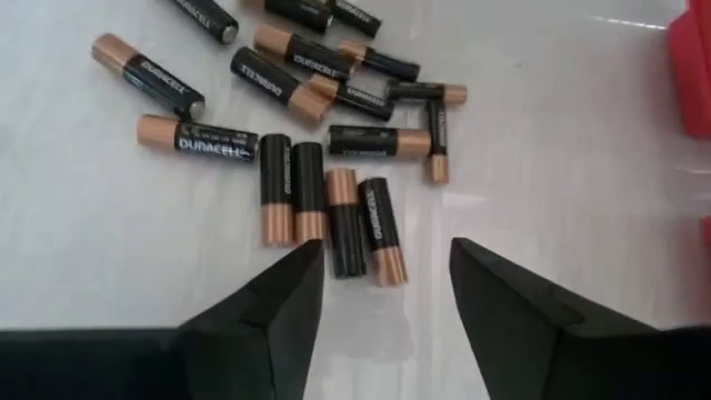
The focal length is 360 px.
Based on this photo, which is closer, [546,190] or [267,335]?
[267,335]

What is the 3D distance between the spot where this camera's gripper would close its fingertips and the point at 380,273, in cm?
5.0

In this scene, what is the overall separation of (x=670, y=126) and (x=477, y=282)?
22.6 cm

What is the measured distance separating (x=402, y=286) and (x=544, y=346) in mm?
104

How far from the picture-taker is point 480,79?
0.20 meters

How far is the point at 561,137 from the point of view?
20.4 centimetres

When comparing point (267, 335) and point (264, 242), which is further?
point (264, 242)

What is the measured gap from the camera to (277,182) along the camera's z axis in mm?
153

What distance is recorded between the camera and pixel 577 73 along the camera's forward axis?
0.22 meters

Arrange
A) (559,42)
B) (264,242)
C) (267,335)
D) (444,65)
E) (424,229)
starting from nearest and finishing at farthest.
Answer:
(267,335) < (264,242) < (424,229) < (444,65) < (559,42)

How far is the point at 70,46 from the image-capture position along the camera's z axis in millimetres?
161

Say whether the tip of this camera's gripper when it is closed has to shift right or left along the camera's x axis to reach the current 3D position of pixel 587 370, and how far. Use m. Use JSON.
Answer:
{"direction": "right", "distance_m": 0.025}

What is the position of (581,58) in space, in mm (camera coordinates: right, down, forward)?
(142, -86, 221)

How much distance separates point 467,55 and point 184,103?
0.496 feet

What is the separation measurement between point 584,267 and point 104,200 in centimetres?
23.1

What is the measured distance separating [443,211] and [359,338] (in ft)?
0.24

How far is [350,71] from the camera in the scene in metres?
0.17

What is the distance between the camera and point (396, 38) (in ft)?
0.64

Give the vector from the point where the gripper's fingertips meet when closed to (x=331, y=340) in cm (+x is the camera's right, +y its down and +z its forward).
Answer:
(-2.0, 4.3, 4.5)

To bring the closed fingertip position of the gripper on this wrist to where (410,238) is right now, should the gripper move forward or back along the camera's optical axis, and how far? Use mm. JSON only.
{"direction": "forward", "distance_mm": 63}

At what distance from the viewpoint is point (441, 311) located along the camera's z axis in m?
0.17

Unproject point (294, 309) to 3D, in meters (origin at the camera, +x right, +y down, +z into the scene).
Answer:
(-0.012, 0.022, 0.072)

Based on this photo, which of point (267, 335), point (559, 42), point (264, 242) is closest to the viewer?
point (267, 335)

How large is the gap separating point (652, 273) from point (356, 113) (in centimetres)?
18.3

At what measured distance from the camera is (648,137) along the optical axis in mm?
217

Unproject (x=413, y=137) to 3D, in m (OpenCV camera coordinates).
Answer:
(0.029, -0.029, 0.171)

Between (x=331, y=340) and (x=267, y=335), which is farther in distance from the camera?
(x=331, y=340)
